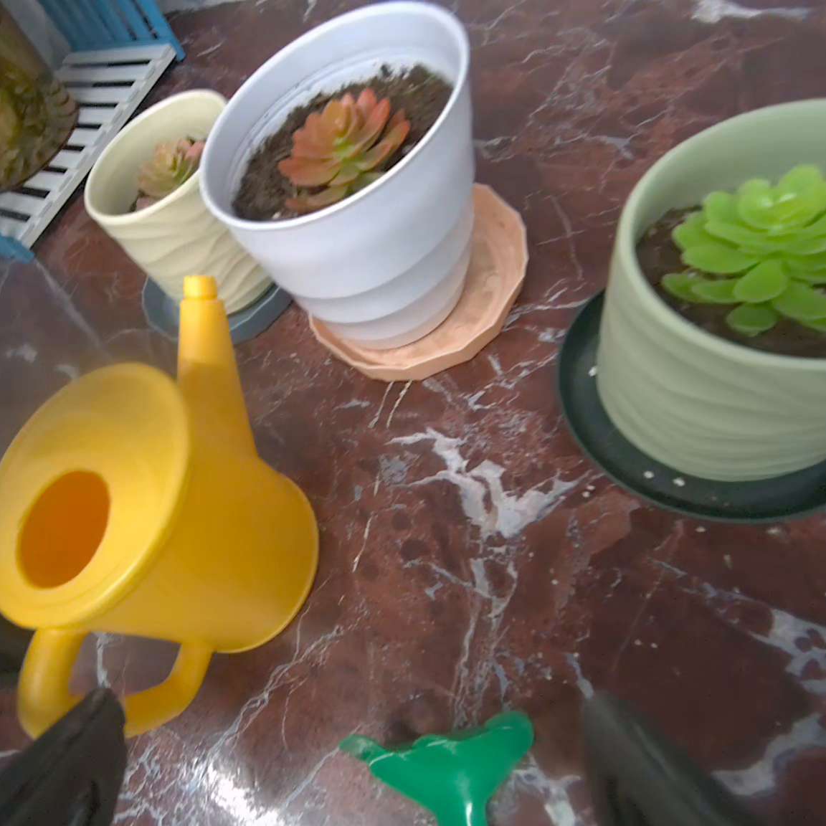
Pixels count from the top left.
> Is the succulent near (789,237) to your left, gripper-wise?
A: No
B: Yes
A
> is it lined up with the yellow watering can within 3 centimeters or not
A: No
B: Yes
A
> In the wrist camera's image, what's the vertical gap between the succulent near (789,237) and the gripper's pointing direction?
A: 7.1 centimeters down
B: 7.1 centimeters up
B
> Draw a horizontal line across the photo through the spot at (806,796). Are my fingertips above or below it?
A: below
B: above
B
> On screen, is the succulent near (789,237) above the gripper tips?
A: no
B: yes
B
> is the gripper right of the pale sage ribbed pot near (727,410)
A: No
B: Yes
A
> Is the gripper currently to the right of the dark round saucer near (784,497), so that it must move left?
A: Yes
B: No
B
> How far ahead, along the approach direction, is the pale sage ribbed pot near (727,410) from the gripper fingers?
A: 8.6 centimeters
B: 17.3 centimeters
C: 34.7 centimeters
A
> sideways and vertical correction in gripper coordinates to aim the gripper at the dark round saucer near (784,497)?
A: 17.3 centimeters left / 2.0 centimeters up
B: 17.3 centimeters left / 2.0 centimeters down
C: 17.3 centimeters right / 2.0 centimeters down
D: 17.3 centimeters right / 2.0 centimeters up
C
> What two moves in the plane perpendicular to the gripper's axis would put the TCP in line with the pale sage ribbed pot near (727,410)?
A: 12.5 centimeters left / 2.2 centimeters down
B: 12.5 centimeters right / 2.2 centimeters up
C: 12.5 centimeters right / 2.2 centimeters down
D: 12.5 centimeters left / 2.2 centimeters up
B
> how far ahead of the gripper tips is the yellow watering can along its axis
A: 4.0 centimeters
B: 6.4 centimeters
B
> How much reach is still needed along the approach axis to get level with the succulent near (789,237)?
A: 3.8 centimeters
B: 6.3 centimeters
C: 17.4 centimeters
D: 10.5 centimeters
D
